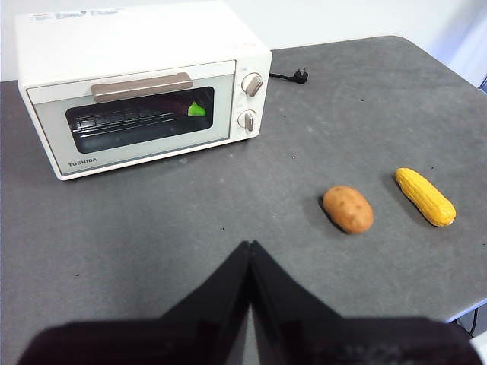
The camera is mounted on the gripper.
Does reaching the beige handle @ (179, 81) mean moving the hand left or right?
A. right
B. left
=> B
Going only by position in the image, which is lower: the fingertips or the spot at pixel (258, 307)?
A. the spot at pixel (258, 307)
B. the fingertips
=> A
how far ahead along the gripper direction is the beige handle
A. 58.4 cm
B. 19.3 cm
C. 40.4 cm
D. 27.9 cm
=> C
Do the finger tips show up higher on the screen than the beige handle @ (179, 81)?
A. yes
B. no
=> B
